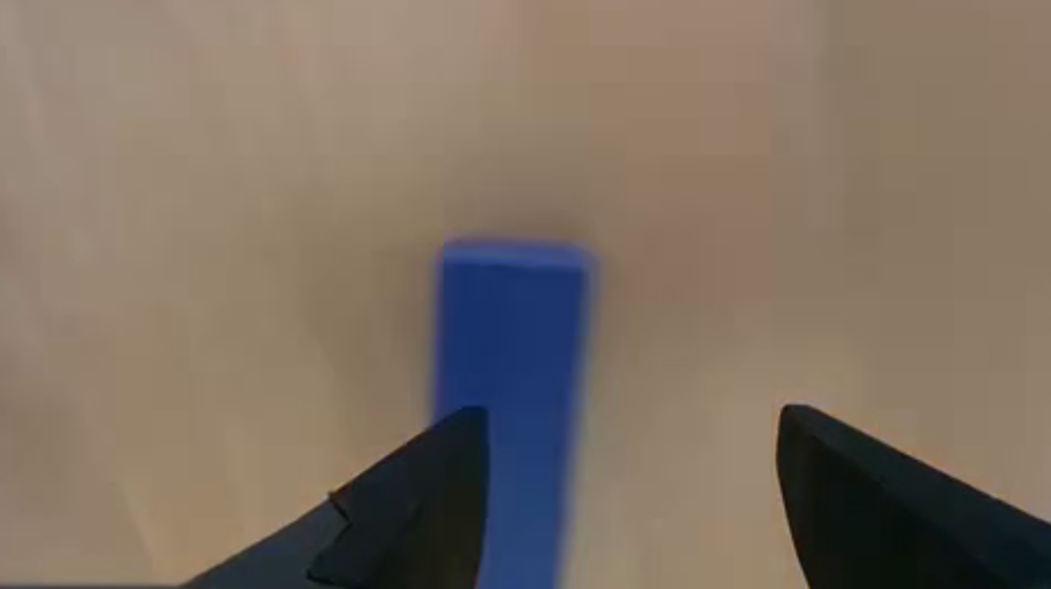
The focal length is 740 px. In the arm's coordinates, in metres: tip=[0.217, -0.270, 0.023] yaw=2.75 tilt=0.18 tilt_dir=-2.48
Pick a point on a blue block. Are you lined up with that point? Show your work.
Blue block: at (515, 283)
Spot straight below the gripper: (577, 342)
Gap right in the image ≈ -0.015 m
Gap up in the image ≈ 0.019 m
Image right, in the arm's axes = (cos(yaw), sin(yaw)) = (cos(2.75), sin(2.75)) = (-0.924, 0.382)
Image up, in the arm's axes = (-sin(yaw), cos(yaw)) = (-0.382, -0.924)
Move = gap right · image right + gap up · image up = -0.015 · (-0.924, 0.382) + 0.019 · (-0.382, -0.924) = (0.007, -0.023) m
Goal = tip + move = (0.217, -0.270) + (0.007, -0.023) = (0.224, -0.293) m
Distance to move = √(0.007² + (-0.023)²) = 0.024 m
Lined up (within 0.02 m)? 0.024 ≥ 0.02, so no
